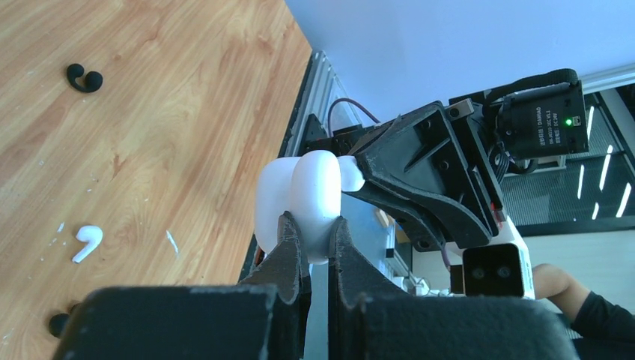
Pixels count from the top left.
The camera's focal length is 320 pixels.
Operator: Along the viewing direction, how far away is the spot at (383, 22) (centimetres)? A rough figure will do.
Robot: 71 centimetres
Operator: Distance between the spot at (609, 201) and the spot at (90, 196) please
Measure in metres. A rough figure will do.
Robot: 4.65 metres
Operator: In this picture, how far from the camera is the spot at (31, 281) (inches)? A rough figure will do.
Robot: 10 inches
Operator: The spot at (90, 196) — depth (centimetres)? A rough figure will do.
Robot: 29 centimetres
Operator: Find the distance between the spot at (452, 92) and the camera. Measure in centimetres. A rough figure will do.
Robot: 83 centimetres
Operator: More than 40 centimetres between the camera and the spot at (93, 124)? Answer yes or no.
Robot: no
